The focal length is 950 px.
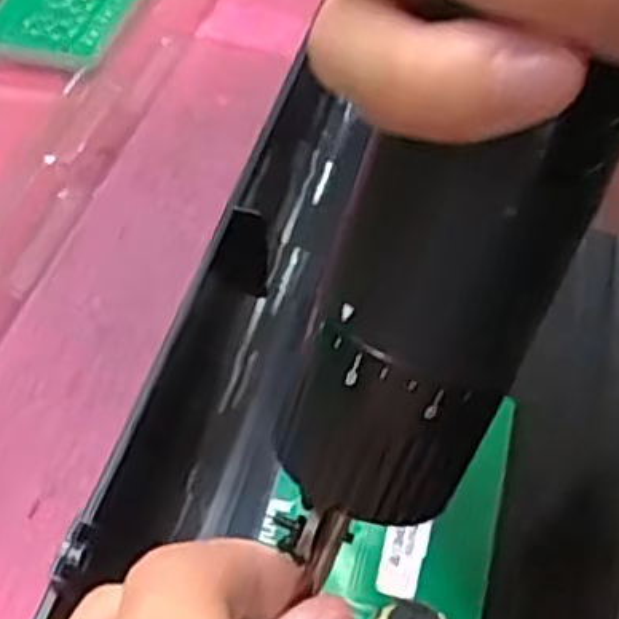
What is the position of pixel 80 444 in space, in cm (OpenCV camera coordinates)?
(-6.9, 4.1, 28.4)

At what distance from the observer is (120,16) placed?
411mm

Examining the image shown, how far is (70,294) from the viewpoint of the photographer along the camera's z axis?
12.60 inches

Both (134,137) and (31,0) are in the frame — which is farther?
(31,0)

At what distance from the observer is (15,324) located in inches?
12.20

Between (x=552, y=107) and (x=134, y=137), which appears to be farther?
(x=134, y=137)

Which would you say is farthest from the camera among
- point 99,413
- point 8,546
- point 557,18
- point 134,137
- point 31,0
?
point 31,0

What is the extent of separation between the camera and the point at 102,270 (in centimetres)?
32.7

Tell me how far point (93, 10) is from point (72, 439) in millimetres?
214

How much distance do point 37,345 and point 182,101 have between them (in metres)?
0.128

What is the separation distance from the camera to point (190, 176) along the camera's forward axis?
14.05 inches

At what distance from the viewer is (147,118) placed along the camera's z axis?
1.221 ft

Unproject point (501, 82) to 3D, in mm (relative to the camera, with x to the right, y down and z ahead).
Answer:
(23, -28, 118)

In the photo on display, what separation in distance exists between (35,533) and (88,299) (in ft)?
0.283

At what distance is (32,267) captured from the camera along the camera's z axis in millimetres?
325

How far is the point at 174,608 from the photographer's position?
147 mm

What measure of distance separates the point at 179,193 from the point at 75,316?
65 millimetres

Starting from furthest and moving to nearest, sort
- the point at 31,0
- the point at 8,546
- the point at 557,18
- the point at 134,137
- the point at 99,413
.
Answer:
1. the point at 31,0
2. the point at 134,137
3. the point at 99,413
4. the point at 8,546
5. the point at 557,18

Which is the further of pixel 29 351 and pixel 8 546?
pixel 29 351

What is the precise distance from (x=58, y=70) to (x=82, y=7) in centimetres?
4.3

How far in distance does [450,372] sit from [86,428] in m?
0.171

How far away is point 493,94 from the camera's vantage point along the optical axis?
0.119m

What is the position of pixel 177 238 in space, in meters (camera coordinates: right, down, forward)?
(-0.047, -0.025, 0.337)
